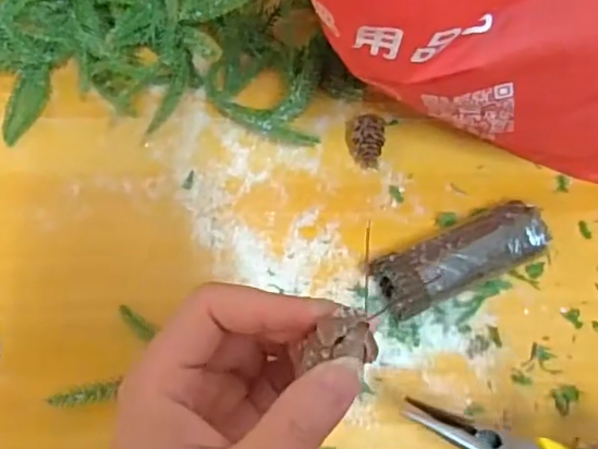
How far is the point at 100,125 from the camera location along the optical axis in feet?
1.49

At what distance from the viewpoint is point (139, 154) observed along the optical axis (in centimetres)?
44.4

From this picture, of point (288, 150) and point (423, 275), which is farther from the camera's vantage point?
point (288, 150)

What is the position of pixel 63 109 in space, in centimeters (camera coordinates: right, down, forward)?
(-16.5, -8.1, 45.7)

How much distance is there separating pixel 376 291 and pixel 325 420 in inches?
8.10

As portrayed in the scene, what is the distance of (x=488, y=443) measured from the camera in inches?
12.80

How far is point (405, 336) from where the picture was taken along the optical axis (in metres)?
0.39

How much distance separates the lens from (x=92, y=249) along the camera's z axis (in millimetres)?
415

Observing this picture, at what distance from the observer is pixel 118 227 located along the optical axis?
42.3 cm

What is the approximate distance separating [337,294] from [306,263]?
0.093 ft

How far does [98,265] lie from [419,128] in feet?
0.78

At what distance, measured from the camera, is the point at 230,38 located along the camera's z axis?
0.45 meters

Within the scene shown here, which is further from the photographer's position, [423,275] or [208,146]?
[208,146]

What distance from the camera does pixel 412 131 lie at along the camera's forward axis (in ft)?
1.51

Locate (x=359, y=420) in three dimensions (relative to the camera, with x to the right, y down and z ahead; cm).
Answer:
(3.5, 11.2, 37.6)

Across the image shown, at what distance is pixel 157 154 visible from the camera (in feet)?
1.46

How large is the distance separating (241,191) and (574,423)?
0.24 meters

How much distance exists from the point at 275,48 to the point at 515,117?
6.63 inches

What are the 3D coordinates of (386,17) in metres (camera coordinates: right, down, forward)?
(0.038, -0.091, 0.289)

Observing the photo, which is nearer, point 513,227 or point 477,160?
point 513,227

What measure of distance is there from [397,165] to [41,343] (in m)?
0.25
